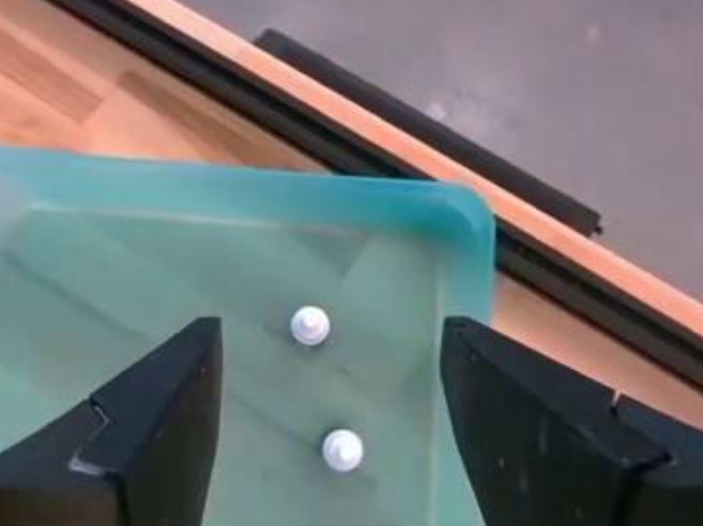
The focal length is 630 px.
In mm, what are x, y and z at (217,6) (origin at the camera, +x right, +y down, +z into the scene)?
(-286, -549, 1310)

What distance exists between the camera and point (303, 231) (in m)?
0.343

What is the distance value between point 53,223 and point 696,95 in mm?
1390

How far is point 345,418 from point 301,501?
0.151 ft

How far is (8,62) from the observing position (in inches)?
13.76

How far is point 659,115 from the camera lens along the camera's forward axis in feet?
4.412

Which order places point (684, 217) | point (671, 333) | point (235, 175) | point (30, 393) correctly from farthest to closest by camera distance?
point (684, 217)
point (671, 333)
point (30, 393)
point (235, 175)

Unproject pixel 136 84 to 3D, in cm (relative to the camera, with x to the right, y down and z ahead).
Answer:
(-12.5, -10.5, 35.4)

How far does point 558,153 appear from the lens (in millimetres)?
1302

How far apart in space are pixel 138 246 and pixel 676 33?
141.4 centimetres

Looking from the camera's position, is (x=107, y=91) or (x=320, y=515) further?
(x=107, y=91)

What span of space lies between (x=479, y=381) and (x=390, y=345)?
240 mm

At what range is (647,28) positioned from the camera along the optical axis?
4.560 ft

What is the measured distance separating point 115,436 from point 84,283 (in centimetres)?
28.9

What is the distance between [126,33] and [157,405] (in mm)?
331

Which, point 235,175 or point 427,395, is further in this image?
point 427,395

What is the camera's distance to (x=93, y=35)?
358 millimetres

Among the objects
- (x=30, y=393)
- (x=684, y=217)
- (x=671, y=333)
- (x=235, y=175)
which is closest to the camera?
(x=235, y=175)

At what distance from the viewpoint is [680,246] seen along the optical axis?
1.282m

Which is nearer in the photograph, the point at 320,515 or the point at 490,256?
the point at 490,256

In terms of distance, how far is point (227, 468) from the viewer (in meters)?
0.314

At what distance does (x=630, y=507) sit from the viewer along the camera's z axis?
65mm

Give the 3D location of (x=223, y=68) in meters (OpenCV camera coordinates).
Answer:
(-0.073, -0.110, 0.348)
